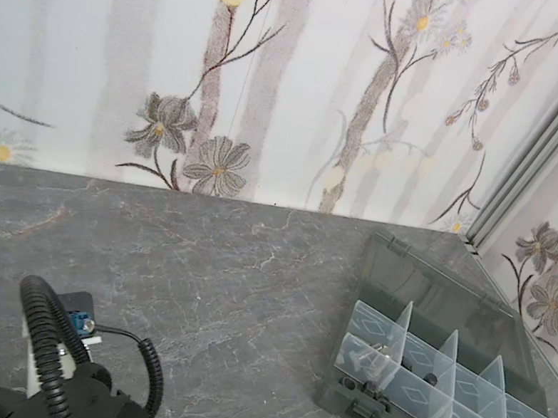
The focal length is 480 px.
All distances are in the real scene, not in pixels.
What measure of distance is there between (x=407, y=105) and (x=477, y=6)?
0.545 ft

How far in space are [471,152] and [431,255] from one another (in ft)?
0.665

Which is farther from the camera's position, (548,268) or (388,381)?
(548,268)

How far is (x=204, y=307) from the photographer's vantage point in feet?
1.882

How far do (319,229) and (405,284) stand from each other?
0.538ft

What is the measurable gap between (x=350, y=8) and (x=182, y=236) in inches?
14.63

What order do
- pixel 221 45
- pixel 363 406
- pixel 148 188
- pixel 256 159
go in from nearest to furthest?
1. pixel 363 406
2. pixel 221 45
3. pixel 148 188
4. pixel 256 159

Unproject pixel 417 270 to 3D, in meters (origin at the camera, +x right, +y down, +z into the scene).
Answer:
(0.244, 0.103, 0.812)

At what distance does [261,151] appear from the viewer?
76.8cm

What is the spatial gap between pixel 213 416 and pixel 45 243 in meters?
0.269

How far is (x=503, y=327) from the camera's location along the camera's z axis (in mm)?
783

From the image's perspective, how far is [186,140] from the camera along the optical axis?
72.0 centimetres

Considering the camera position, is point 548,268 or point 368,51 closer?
point 368,51

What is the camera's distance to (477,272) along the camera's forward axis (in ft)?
2.949

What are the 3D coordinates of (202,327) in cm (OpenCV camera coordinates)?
(-8.6, 13.1, 55.0)

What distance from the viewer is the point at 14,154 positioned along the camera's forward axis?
658mm

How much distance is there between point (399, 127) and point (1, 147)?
0.594 metres

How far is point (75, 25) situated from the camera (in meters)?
0.593

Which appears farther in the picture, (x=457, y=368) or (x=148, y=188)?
(x=148, y=188)

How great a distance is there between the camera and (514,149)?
0.935m

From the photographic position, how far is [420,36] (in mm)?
732

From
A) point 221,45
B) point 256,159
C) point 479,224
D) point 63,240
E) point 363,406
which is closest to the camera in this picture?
point 363,406

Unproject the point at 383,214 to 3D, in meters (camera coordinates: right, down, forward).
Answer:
(0.208, 0.014, 0.927)
